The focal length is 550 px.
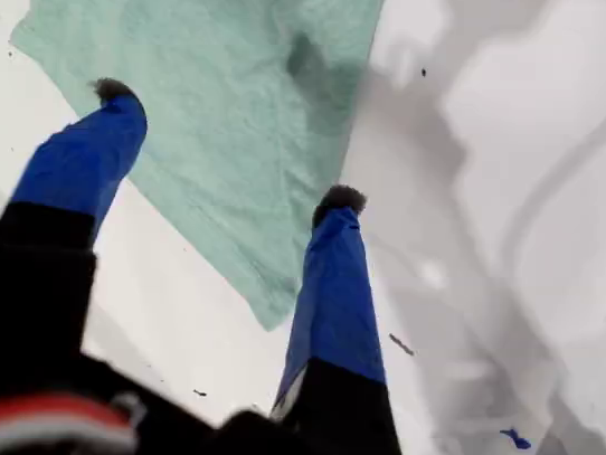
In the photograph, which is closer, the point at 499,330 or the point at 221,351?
the point at 499,330

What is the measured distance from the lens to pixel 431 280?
0.887 feet

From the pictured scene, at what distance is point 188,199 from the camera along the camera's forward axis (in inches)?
13.44

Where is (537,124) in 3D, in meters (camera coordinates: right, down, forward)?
(0.099, -0.043, 0.231)

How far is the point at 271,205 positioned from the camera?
0.305 meters

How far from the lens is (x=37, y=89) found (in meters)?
0.367

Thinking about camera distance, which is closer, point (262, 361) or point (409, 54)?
point (409, 54)

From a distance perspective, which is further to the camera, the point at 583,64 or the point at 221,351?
the point at 221,351

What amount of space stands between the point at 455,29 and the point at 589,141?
73mm

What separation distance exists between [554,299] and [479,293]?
3.3cm

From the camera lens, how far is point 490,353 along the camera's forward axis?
267 millimetres

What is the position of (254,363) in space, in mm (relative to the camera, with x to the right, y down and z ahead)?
(-32, 89, 356)

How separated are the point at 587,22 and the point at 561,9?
0.036ft

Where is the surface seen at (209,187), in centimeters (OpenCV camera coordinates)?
(-5.5, -2.4, 32.8)

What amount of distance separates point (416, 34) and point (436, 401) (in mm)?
183

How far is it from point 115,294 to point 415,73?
26.8 centimetres

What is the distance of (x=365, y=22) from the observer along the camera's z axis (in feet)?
0.820

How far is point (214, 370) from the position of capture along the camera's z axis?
1.226 feet

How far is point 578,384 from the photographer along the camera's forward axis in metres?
0.252

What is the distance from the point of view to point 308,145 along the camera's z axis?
11.08 inches

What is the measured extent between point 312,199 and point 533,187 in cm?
10.8
